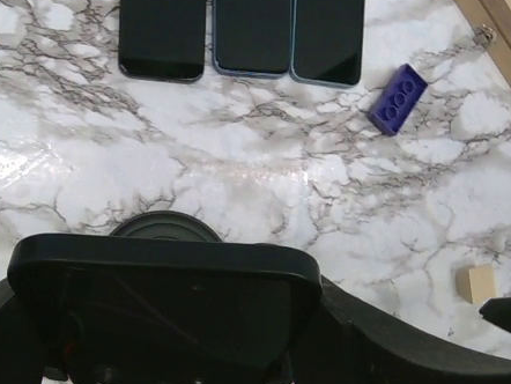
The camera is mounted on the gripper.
Which side edge of the image does the phone seen at (x=251, y=14) fail to be nearer to than the purple-blue brick seen at (x=395, y=100), right or left?
Right
Working rightmost-first in the camera view, which should be grasped before the other, the phone seen at (x=251, y=14) or the purple-blue brick seen at (x=395, y=100)?
The purple-blue brick
